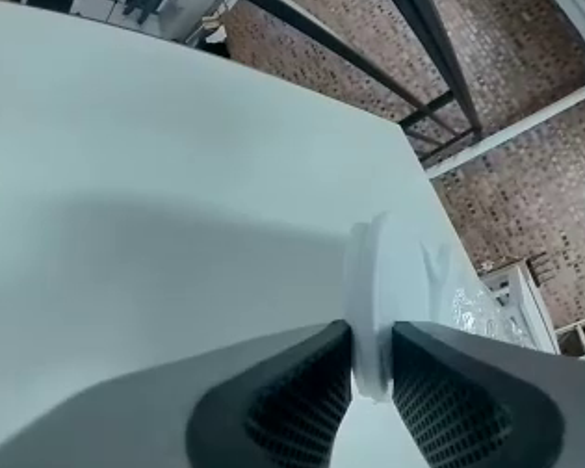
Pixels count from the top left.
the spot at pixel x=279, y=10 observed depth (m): 0.39
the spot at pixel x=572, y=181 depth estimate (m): 1.74
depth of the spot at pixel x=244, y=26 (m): 3.91
